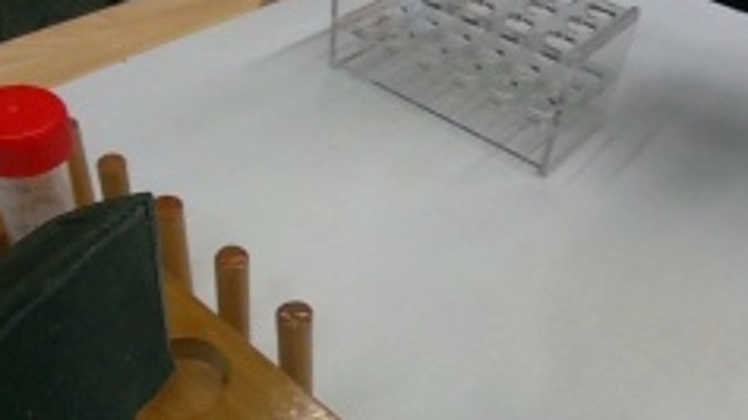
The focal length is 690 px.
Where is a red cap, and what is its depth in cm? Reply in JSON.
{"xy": [14, 121], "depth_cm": 14.8}
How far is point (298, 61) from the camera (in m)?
0.43
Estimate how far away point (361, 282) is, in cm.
29.8
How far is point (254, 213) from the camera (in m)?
0.32
